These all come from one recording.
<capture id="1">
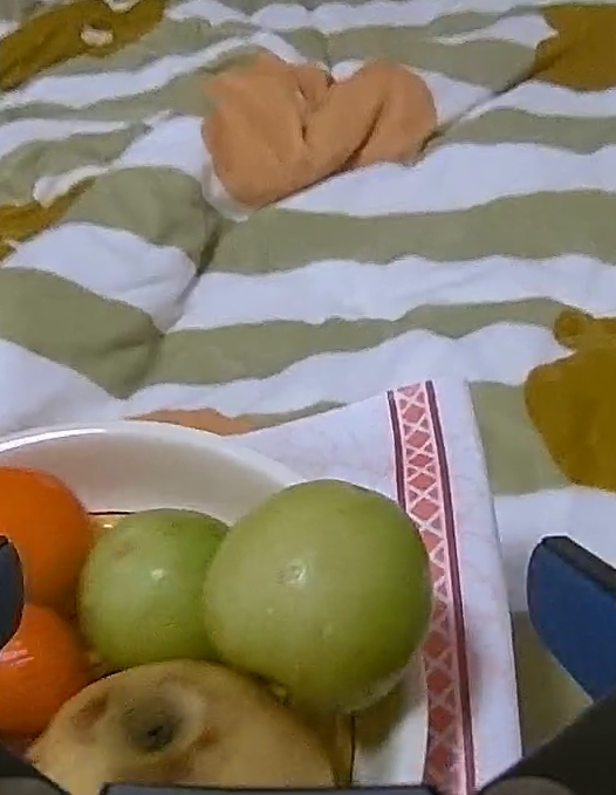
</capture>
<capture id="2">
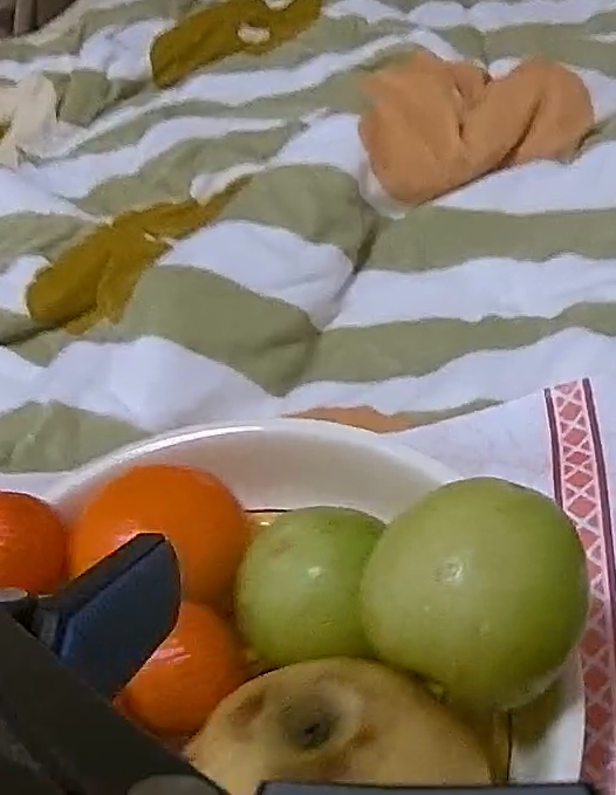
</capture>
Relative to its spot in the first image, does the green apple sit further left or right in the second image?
right

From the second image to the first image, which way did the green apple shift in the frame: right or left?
left

